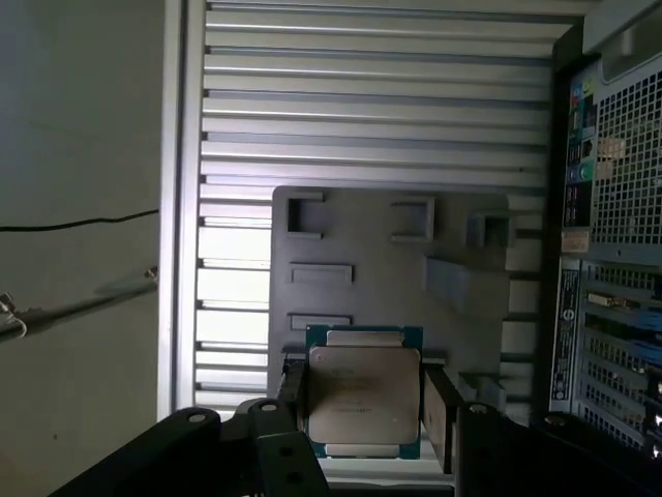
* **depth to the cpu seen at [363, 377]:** 15.6 cm
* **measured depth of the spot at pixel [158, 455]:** 8.5 cm
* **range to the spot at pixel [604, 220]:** 30.6 cm
